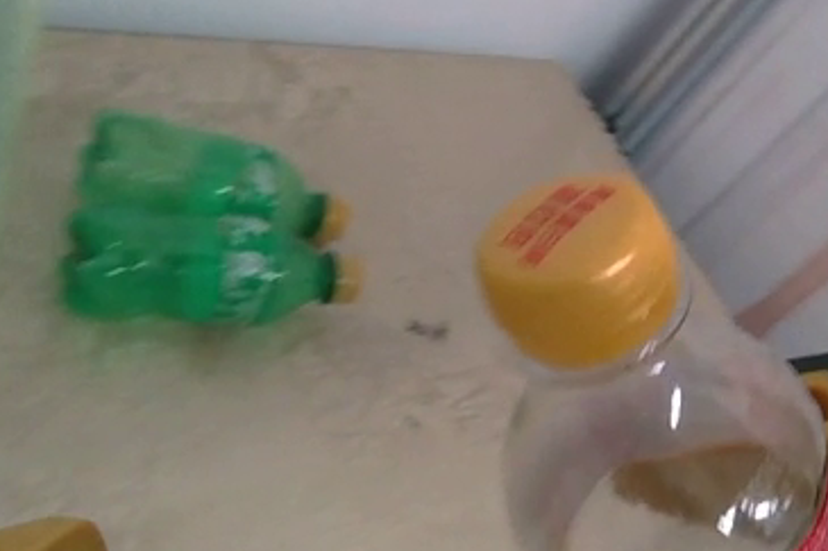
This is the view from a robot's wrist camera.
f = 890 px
Q: Sweeping your eyes right to left across the picture, which one do you see second, the crushed green bottle located at (144, 162) or the orange cap located at (577, 259)?
A: the crushed green bottle
Q: Is a small rightward camera yaw a good way to centre the orange cap located at (577, 259)?
A: yes
Q: Suppose the gripper picks items starting from the bottom of the frame and working up. Which of the crushed green bottle located at (144, 162) or the orange cap located at (577, 259) does it pick first?
A: the orange cap
